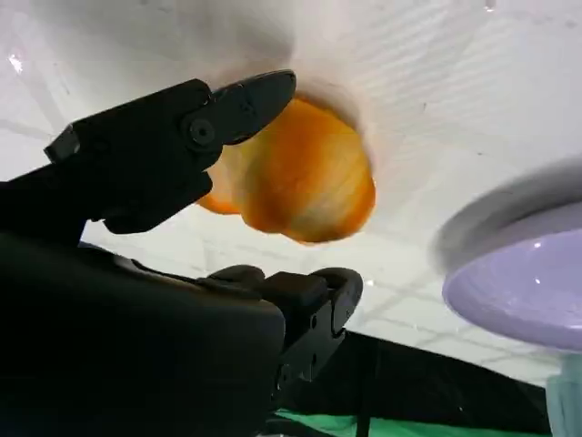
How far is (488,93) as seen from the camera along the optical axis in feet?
0.426

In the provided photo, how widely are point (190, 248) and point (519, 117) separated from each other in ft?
0.898

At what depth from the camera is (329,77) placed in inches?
5.46

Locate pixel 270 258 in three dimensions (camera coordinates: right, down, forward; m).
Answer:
(-0.018, 0.031, 0.307)

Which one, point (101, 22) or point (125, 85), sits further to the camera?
point (125, 85)

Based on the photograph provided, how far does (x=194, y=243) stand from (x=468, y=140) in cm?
23.9

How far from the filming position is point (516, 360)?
0.414 m

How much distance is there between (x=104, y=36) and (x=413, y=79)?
12.4 cm

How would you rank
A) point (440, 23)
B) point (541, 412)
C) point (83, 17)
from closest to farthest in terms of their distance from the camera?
point (440, 23), point (83, 17), point (541, 412)

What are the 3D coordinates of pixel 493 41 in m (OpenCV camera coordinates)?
(0.065, -0.058, 0.114)

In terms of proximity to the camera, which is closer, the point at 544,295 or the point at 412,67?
the point at 412,67

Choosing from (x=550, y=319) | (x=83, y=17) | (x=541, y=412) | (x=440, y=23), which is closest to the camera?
(x=440, y=23)

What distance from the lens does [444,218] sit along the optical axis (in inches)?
7.98

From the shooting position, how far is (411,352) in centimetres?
83.3

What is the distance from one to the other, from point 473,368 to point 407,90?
2.887 feet

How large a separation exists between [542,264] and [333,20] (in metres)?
0.190

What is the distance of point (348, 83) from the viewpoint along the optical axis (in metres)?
0.139

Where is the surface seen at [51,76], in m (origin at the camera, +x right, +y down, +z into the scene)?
(-0.115, -0.070, 0.169)

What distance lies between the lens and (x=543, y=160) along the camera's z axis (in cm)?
15.1

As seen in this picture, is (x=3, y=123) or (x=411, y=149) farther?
(x=3, y=123)

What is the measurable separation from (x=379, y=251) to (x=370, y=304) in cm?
12.3

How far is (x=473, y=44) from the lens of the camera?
0.381 feet

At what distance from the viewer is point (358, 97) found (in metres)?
0.144
